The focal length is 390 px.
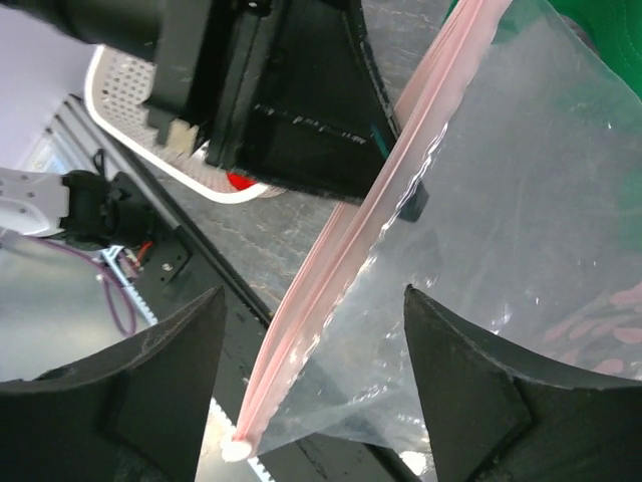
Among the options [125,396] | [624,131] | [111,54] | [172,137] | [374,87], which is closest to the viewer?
[125,396]

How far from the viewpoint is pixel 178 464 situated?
0.094m

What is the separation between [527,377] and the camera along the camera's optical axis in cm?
6.8

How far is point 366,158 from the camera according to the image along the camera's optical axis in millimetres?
145

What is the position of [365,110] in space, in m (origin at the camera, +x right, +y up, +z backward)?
(0.016, 0.046, -0.137)

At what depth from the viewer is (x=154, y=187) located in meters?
0.576

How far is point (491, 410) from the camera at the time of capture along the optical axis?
0.072 m

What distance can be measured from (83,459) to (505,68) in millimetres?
466

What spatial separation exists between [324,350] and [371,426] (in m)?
0.093

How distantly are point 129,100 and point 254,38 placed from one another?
543 mm

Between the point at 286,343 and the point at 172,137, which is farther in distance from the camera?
the point at 286,343

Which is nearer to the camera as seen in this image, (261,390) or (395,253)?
(261,390)

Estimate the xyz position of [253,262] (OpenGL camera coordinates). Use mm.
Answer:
(-83, -26, -497)

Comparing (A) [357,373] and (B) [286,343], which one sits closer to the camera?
(B) [286,343]

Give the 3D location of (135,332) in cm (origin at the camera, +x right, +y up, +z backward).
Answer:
(-26.3, -13.0, -55.9)

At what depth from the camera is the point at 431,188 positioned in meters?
0.422

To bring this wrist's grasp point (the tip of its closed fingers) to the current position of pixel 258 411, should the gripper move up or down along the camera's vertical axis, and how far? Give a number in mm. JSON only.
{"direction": "down", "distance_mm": 62}

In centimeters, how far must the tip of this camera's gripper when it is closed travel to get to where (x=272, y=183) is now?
4.5

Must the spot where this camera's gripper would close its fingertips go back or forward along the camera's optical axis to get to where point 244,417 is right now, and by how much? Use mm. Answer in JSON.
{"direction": "forward", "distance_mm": 50}

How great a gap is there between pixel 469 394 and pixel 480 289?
336 mm

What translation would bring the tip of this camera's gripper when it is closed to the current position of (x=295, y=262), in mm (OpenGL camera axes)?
(-27, -4, -325)

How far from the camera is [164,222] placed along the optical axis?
553mm

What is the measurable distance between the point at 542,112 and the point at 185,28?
1.288 ft

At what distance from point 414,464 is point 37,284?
2.137ft

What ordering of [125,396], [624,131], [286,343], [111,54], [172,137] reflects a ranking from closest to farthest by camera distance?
1. [125,396]
2. [172,137]
3. [286,343]
4. [624,131]
5. [111,54]

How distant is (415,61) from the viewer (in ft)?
1.460

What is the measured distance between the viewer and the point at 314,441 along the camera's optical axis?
0.438 metres
